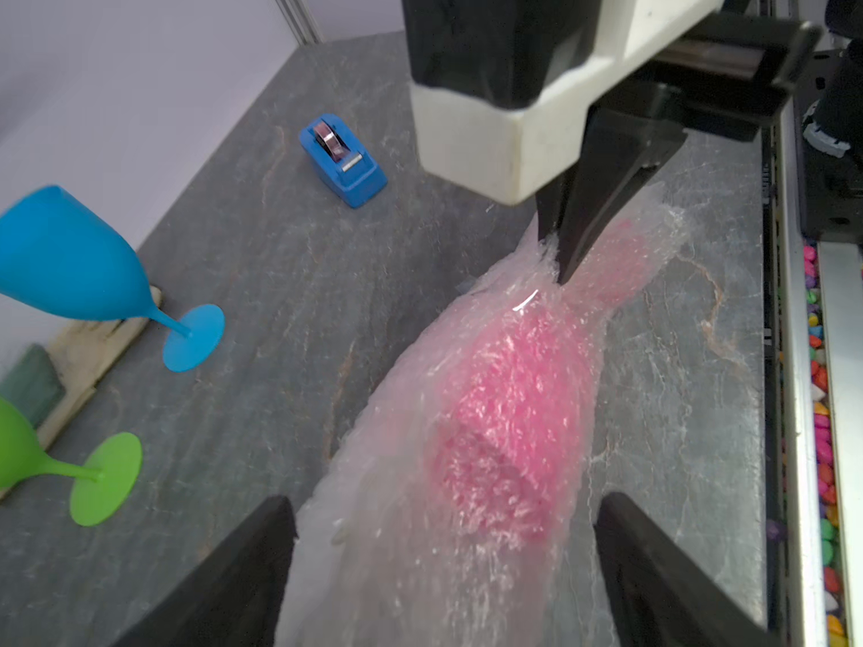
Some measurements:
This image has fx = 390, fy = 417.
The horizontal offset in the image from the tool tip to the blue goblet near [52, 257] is 28 cm left.
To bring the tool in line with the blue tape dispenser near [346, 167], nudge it left.
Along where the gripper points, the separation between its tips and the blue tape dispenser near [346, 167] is 37 cm.
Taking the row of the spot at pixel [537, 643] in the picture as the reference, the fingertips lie above it.
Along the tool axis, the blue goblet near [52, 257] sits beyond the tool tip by 20 cm.
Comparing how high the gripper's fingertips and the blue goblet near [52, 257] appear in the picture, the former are lower.
